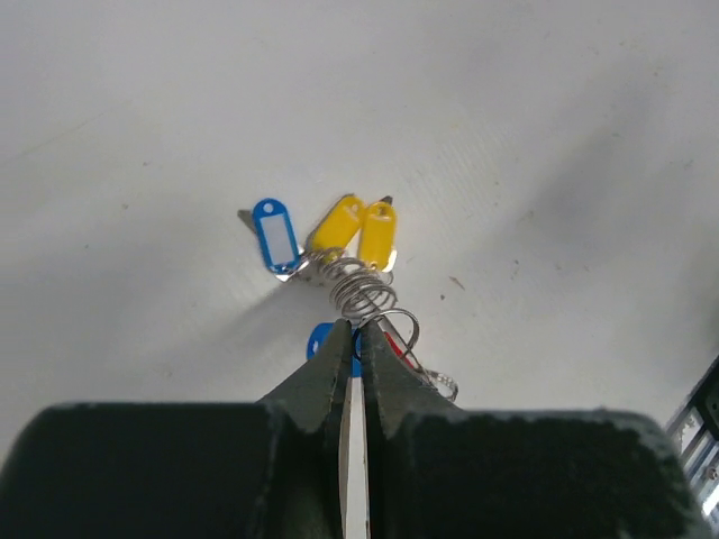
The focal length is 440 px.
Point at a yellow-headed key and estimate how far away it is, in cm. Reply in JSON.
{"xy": [380, 218], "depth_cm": 29.8}
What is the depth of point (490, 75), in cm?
34.3
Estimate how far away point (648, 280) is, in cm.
39.5
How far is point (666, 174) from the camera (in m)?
0.412
